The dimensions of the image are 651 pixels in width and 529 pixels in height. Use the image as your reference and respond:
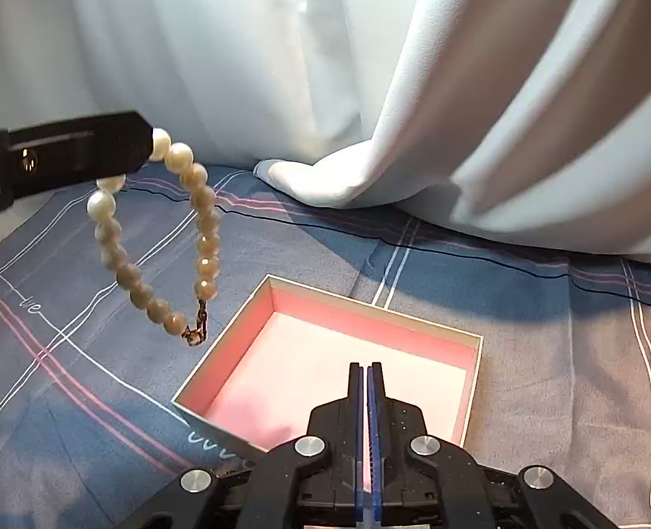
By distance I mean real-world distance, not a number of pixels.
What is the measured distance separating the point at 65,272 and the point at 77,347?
0.17 metres

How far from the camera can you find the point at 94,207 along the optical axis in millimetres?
95

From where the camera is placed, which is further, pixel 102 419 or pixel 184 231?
pixel 184 231

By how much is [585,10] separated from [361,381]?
260 millimetres

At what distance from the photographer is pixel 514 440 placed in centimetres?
23.7

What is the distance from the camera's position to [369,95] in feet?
1.17

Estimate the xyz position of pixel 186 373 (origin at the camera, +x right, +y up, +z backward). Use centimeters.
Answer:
(-12.7, -9.6, -30.3)

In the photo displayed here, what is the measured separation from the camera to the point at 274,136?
19.50 inches

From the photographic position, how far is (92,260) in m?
0.45

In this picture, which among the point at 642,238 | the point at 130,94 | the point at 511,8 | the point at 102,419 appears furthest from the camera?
the point at 130,94

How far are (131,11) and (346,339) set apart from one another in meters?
0.47

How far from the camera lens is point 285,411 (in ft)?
0.91

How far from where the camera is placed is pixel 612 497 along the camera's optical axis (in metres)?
0.17

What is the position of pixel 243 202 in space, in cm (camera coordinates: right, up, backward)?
(-12.3, 9.3, -53.4)

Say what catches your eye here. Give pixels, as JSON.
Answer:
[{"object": "short metal clasp", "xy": [201, 315]}]

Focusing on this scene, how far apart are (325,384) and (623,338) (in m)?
0.32

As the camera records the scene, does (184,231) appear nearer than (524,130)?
No

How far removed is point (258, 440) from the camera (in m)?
0.26
